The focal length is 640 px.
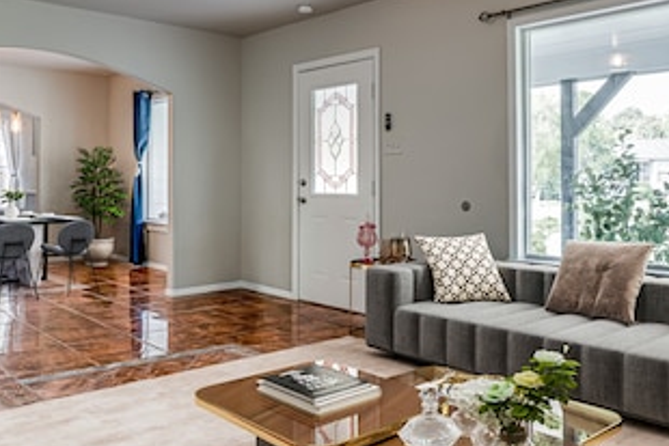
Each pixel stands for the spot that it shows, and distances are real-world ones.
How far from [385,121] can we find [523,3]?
1.54 m

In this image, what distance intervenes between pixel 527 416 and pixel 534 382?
0.35ft

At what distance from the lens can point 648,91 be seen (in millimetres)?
4113

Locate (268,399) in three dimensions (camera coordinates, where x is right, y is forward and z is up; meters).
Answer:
(-0.27, 2.66, -0.71)

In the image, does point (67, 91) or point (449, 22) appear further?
point (67, 91)

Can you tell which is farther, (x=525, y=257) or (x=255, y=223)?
(x=255, y=223)

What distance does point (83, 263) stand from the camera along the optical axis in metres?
9.29

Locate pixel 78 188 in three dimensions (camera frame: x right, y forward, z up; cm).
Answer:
(-394, 965, 55)

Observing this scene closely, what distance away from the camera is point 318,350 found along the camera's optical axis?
4695 mm

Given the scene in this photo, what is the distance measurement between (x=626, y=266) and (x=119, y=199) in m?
7.43

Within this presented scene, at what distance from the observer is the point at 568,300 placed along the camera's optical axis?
3942 mm

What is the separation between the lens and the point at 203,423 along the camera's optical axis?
325 cm

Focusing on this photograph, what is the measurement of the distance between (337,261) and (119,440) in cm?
334

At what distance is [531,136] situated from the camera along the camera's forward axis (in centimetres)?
466

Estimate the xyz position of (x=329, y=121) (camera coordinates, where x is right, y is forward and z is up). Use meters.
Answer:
(-0.06, 6.15, 1.00)

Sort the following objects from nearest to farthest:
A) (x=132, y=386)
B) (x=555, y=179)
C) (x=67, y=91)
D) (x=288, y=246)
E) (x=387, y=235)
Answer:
1. (x=132, y=386)
2. (x=555, y=179)
3. (x=387, y=235)
4. (x=288, y=246)
5. (x=67, y=91)

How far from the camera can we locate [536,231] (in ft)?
15.4

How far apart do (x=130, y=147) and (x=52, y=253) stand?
2755mm

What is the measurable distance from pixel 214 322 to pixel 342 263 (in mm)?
1327

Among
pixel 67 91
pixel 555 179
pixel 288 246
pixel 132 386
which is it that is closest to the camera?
pixel 132 386

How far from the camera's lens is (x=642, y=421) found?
11.0ft

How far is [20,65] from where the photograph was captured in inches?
355

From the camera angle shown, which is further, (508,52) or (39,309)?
(39,309)
